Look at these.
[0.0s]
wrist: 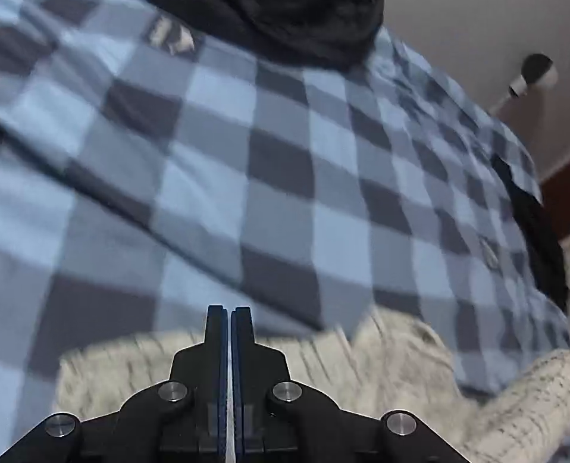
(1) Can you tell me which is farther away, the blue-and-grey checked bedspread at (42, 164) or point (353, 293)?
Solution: Point (353, 293)
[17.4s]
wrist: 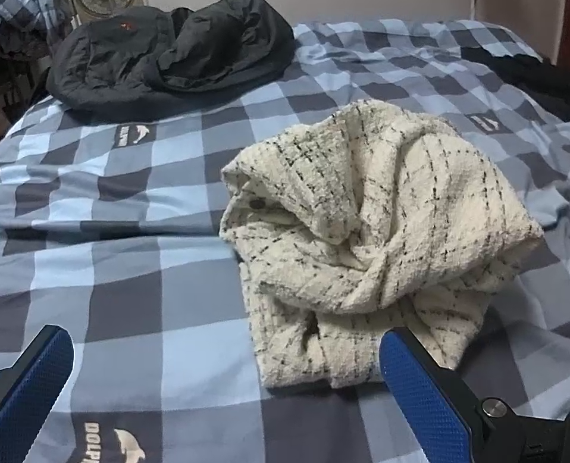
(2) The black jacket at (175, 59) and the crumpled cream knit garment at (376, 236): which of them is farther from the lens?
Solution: The black jacket
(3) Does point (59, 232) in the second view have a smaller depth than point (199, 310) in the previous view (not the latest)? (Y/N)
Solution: N
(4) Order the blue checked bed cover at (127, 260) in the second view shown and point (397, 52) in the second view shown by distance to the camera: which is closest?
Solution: The blue checked bed cover at (127, 260) in the second view shown
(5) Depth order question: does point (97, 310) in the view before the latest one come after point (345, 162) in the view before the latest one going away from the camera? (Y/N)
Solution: N
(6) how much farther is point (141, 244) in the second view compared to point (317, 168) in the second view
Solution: 12.4 cm
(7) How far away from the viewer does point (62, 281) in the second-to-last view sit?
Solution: 21.7 cm
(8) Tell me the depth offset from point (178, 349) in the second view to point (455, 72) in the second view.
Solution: 43.4 cm
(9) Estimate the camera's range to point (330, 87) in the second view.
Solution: 70.1 cm
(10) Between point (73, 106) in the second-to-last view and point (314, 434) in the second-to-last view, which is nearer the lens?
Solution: Point (314, 434) in the second-to-last view
